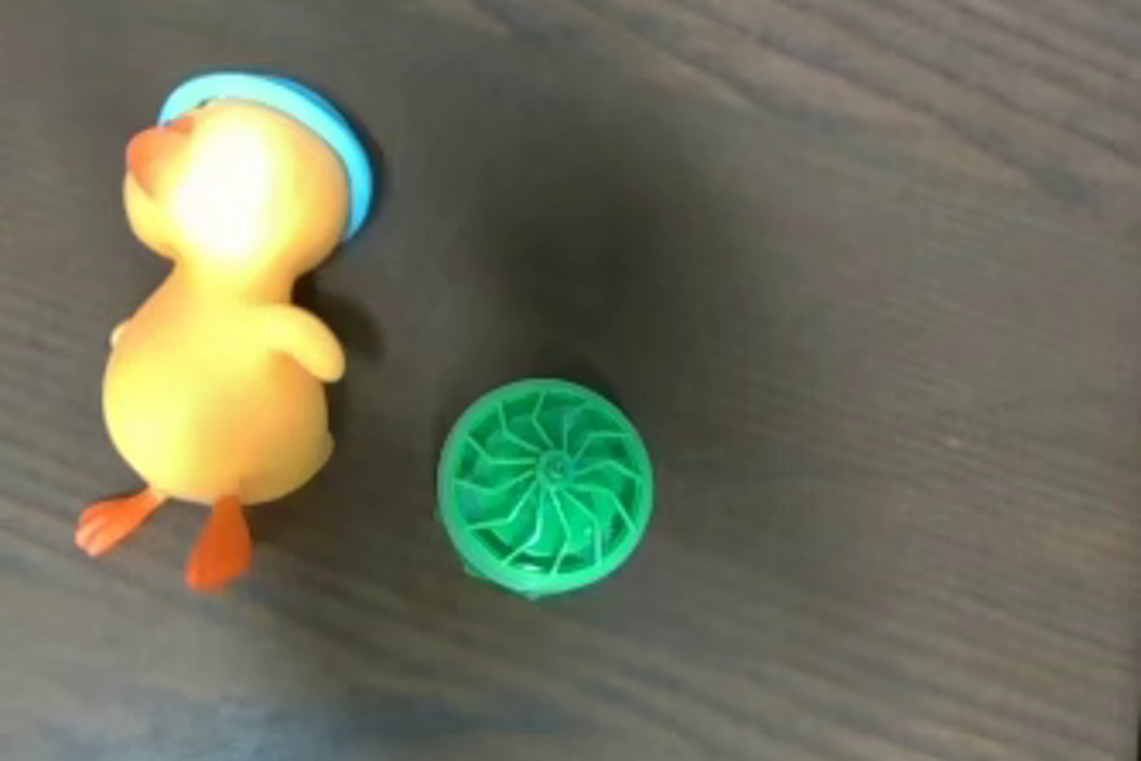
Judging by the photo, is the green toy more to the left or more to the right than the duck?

right

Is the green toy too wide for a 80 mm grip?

No.

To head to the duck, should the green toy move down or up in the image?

up

